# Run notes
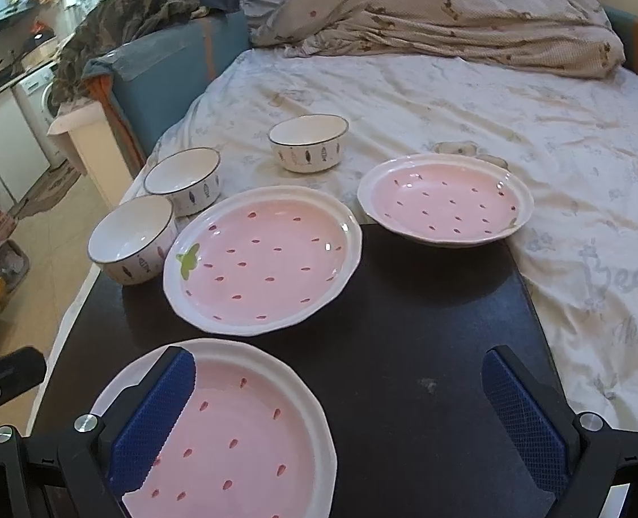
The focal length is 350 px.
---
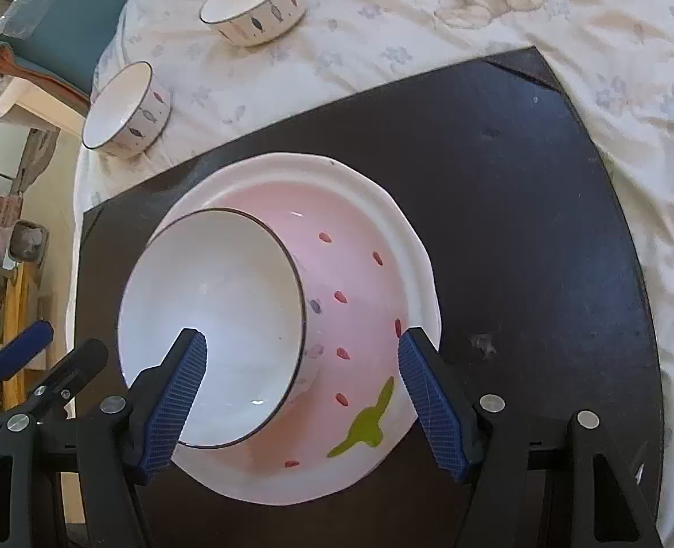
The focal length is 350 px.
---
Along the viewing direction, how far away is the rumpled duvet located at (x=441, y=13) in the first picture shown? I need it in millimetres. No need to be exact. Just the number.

771

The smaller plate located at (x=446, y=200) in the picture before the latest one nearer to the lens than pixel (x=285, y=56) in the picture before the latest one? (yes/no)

yes

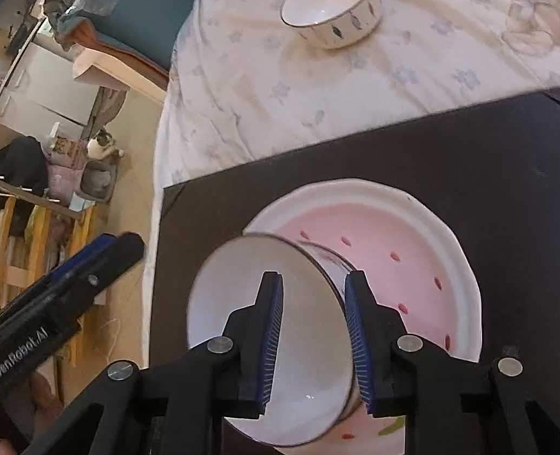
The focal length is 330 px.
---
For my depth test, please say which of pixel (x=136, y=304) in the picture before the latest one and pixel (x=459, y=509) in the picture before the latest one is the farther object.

pixel (x=136, y=304) in the picture before the latest one

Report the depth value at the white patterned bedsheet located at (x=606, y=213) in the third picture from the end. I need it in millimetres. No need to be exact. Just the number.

301

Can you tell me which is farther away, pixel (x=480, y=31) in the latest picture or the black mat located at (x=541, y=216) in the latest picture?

pixel (x=480, y=31) in the latest picture

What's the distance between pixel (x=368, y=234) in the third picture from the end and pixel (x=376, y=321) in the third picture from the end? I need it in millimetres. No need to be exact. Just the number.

109

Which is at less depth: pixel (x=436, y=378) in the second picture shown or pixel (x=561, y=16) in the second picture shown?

pixel (x=436, y=378) in the second picture shown

